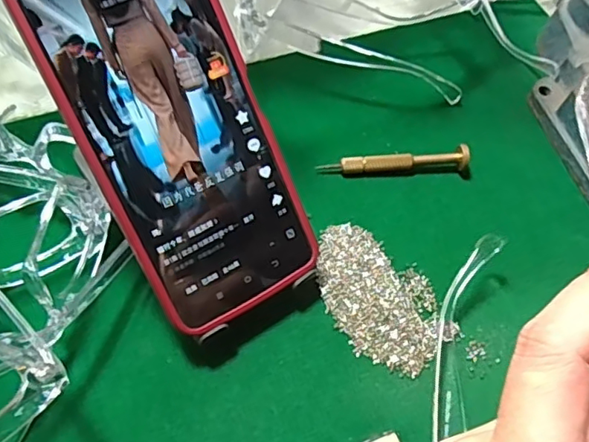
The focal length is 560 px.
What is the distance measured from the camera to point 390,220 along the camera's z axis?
0.320m

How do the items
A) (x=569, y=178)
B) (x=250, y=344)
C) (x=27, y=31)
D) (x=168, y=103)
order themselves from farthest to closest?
1. (x=569, y=178)
2. (x=250, y=344)
3. (x=168, y=103)
4. (x=27, y=31)

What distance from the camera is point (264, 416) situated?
257 millimetres

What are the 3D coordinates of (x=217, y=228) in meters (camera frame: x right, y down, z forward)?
(-0.035, 0.004, 0.259)

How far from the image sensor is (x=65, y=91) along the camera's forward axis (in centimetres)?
22.8

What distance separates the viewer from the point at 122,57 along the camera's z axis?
23.7cm

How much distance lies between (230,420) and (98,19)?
181 millimetres

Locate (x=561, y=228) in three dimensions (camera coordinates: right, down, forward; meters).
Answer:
(0.152, 0.004, 0.321)

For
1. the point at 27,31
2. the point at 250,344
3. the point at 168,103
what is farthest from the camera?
the point at 250,344

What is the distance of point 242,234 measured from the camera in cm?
26.5

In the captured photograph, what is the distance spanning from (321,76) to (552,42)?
158 mm

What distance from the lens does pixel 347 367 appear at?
10.76 inches

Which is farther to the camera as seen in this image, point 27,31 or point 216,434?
point 216,434

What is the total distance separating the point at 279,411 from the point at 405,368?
66 millimetres

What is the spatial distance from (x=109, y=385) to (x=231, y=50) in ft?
0.539

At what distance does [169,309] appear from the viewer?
0.821 ft

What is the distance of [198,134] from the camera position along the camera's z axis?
253mm

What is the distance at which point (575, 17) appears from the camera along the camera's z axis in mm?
370

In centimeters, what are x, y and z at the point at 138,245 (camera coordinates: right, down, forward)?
(-6.8, 1.1, 24.4)

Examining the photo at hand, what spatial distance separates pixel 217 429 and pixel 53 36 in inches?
7.07

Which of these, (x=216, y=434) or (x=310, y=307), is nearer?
(x=216, y=434)

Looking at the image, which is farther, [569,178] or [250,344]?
[569,178]

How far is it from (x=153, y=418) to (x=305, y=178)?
154 mm
